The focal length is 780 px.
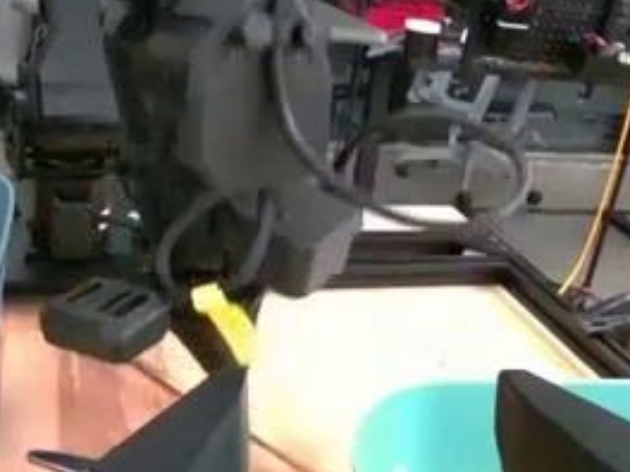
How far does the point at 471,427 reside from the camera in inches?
12.53

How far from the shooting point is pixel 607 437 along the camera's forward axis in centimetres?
8.1

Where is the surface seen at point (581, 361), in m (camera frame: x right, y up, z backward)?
(0.199, -0.094, -0.577)

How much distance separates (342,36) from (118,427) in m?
0.69

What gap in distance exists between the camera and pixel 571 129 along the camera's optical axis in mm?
3613

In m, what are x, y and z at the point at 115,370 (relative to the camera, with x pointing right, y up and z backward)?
(-0.128, -0.087, -0.494)

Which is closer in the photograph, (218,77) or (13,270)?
(218,77)

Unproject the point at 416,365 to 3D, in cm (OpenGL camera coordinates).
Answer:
(7.2, -9.2, -54.6)

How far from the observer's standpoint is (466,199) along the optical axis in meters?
3.41

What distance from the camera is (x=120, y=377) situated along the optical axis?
1.595 feet

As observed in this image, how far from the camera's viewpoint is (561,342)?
0.60 m

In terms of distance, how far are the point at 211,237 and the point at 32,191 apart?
0.23 m

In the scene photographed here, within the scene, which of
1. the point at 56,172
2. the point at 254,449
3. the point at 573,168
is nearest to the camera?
the point at 254,449

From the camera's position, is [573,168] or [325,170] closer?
[325,170]

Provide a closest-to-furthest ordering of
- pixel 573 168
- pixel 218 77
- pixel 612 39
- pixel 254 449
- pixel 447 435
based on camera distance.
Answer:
1. pixel 218 77
2. pixel 447 435
3. pixel 254 449
4. pixel 612 39
5. pixel 573 168

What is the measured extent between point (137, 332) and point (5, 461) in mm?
128

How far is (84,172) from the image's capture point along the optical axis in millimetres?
532

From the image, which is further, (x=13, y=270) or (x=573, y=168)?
(x=573, y=168)

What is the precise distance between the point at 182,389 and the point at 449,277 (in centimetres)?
28.2

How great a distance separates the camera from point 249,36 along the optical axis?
28.2 centimetres

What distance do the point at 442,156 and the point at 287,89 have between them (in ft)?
10.91

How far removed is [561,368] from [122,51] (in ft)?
1.30

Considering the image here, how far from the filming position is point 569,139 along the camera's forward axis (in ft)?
11.90
